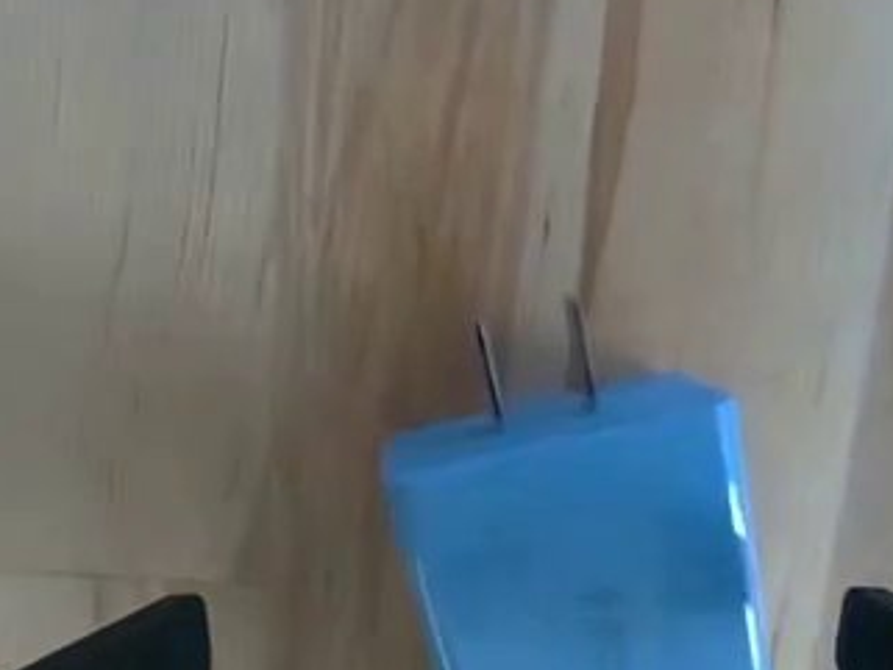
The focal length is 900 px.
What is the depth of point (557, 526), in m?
0.110
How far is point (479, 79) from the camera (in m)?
0.124
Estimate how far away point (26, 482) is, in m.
0.131
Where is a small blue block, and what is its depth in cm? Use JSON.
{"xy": [571, 515], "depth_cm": 11.0}
